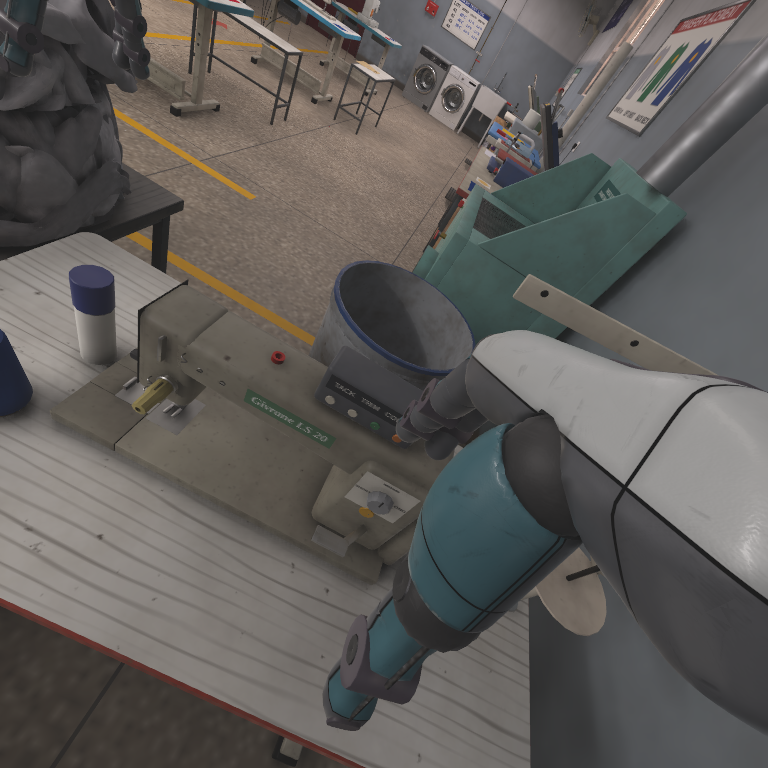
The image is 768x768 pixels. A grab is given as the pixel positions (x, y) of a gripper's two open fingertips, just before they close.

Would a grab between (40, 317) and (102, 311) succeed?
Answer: No

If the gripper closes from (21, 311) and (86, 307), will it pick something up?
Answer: No

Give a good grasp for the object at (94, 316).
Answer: [[60, 292], [123, 295]]

